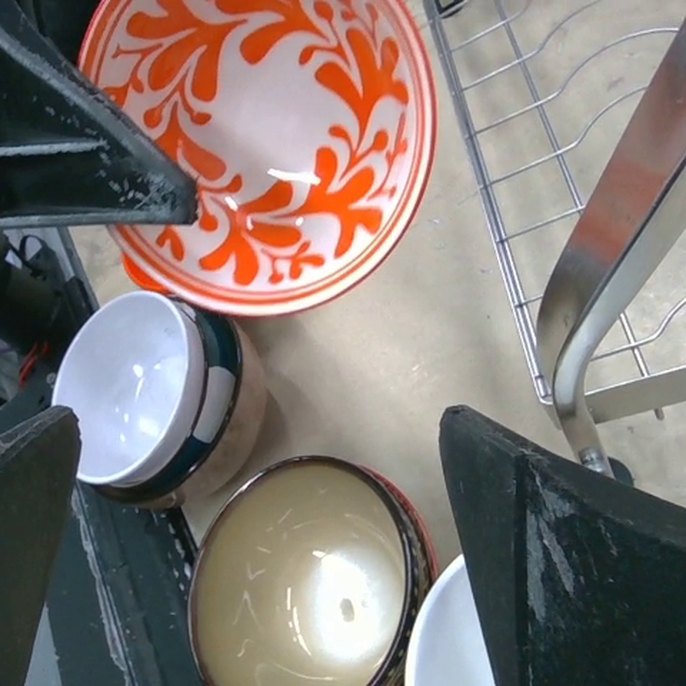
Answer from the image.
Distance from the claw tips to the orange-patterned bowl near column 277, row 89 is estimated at 4.8 inches.
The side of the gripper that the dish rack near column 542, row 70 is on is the right.
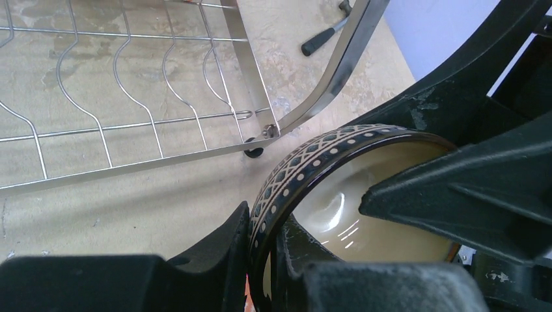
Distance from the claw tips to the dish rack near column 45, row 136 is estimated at 8.2 inches.
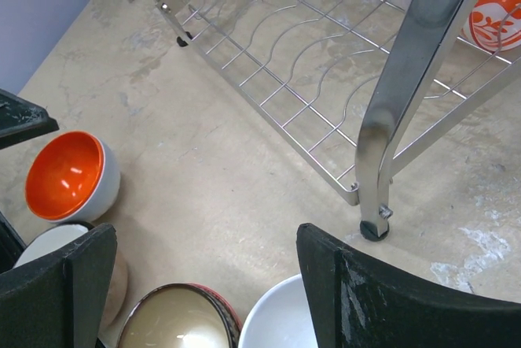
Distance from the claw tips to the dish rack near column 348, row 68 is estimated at 12.1 inches.
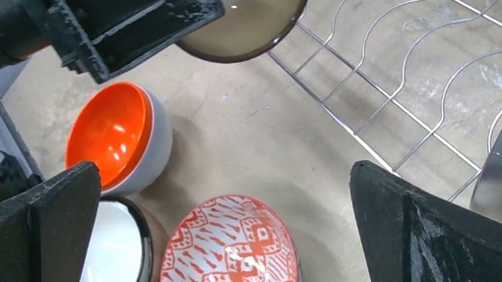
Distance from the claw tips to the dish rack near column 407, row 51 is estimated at 10.5 inches.
